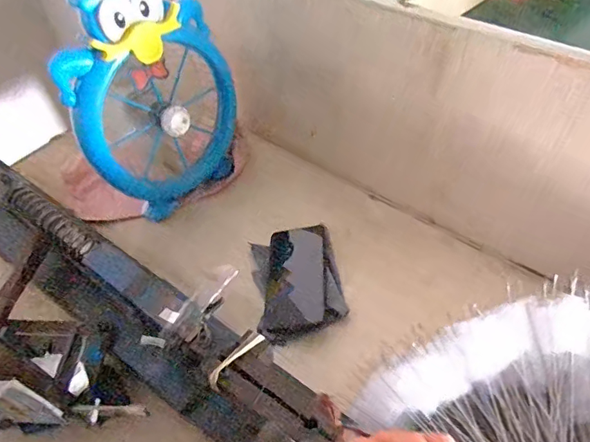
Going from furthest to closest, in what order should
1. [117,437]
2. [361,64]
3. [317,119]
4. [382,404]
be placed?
[317,119]
[361,64]
[117,437]
[382,404]

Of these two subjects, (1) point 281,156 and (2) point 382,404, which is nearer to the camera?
(2) point 382,404

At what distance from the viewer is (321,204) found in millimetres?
731

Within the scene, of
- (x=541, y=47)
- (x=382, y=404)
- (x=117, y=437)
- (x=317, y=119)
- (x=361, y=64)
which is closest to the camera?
(x=382, y=404)

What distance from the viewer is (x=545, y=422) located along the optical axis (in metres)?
0.378

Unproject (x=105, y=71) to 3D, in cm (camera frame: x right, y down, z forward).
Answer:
(-21.7, -16.9, 56.1)

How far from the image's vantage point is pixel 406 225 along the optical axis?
68.0 centimetres

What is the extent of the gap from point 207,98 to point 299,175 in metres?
0.191

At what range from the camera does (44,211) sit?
557 mm

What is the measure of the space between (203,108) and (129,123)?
16.1 centimetres

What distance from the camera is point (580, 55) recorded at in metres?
0.427

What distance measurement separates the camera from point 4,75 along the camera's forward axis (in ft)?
3.912

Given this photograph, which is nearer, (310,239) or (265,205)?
(310,239)

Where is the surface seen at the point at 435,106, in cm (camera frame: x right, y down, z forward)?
(16.9, -13.4, 56.4)

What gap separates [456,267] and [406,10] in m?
0.322

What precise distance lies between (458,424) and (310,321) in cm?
22.1

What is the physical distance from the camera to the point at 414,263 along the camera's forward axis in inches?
25.15

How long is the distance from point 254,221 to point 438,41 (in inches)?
14.55

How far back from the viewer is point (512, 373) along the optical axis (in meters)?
0.388

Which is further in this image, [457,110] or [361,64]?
[361,64]

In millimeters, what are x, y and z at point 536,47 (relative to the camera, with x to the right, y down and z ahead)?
(230, -161, 448)

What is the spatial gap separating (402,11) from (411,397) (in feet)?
1.305

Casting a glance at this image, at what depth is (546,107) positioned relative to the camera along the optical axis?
47.2 centimetres
